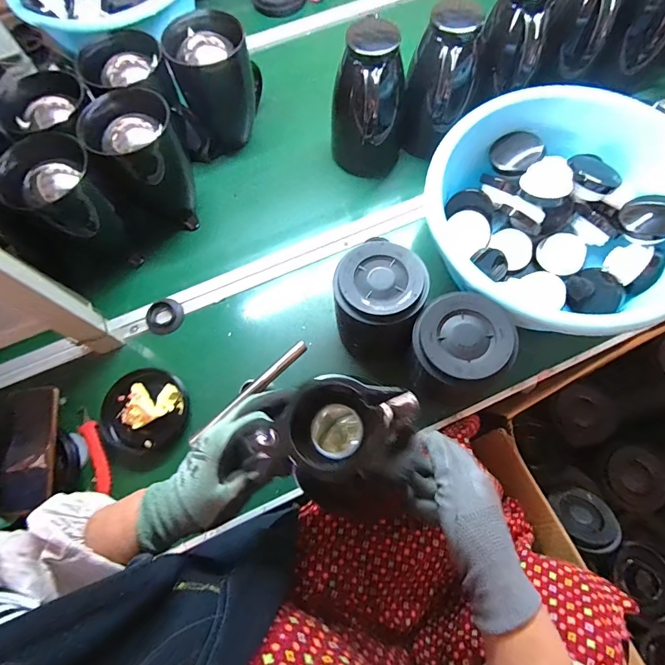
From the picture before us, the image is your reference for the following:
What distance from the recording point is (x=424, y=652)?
44.6 centimetres

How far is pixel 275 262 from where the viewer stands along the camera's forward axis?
0.673m

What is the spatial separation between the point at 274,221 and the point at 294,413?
476 mm

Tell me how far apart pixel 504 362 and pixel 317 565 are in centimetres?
30.6

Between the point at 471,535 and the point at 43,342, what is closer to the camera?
the point at 471,535

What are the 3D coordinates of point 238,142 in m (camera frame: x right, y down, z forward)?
(-0.174, -0.351, 0.732)

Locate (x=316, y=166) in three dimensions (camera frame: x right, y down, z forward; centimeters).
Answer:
(-3.1, -30.9, 73.8)

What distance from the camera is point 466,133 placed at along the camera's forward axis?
57.4 centimetres

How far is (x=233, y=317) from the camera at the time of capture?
0.631 m

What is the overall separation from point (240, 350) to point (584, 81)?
32.68 inches

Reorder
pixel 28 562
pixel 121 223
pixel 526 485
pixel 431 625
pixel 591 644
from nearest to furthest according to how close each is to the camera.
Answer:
pixel 28 562 < pixel 591 644 < pixel 431 625 < pixel 526 485 < pixel 121 223

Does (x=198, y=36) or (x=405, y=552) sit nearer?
(x=405, y=552)

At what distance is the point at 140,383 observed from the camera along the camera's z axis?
22.19 inches

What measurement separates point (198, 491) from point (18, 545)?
147mm

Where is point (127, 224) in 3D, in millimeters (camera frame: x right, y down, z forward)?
(-325, -171, 629)

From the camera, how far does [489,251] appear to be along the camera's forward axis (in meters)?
0.621

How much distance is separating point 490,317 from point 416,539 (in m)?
0.270

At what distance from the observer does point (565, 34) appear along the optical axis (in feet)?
2.187

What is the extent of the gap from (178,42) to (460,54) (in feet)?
1.408

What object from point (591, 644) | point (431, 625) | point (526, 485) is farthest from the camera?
point (526, 485)

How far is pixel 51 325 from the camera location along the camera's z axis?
534 mm

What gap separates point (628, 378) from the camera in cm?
71.4

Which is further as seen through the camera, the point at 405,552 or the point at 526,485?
the point at 526,485
